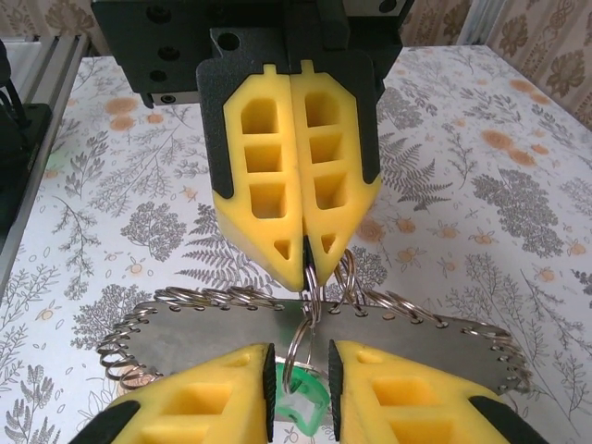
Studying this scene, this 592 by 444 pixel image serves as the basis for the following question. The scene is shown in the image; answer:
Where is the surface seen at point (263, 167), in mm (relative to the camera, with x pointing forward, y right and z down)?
(111, -11, -16)

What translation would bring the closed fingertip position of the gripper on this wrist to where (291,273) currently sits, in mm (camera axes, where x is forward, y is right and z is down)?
(14, -3, -20)

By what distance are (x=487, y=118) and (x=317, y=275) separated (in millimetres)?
506

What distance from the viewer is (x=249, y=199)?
103mm

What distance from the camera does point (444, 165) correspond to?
0.434m

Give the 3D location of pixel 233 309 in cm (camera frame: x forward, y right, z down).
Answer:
(13.0, -2.3, 3.1)

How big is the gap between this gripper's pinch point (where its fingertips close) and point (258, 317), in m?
0.040

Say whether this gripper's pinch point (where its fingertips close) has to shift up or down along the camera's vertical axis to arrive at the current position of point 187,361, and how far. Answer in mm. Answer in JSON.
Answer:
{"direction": "down", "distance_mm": 25}

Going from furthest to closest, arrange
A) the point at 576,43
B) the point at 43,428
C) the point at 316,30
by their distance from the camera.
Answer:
1. the point at 576,43
2. the point at 43,428
3. the point at 316,30

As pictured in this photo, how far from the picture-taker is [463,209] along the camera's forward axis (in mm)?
387

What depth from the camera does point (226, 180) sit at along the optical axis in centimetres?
10.1

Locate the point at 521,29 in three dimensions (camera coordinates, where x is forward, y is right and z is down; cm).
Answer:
(64.9, 40.4, -35.0)

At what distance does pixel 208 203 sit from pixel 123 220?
0.269 ft

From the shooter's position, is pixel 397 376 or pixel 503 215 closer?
pixel 397 376

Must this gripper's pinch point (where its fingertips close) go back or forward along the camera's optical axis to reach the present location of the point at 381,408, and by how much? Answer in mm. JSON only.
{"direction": "back", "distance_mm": 33}

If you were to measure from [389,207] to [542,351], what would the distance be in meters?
0.181

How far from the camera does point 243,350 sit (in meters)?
0.084

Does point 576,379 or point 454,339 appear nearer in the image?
point 454,339

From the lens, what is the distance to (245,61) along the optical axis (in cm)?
10.1

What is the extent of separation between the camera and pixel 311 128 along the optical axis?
0.345 ft

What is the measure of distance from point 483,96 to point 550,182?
0.191 metres

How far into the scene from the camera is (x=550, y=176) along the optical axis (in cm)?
43.5

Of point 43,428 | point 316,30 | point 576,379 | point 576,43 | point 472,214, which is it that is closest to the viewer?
point 316,30

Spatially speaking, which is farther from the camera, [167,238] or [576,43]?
[576,43]

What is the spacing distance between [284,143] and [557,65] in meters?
0.692

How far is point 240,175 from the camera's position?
0.334ft
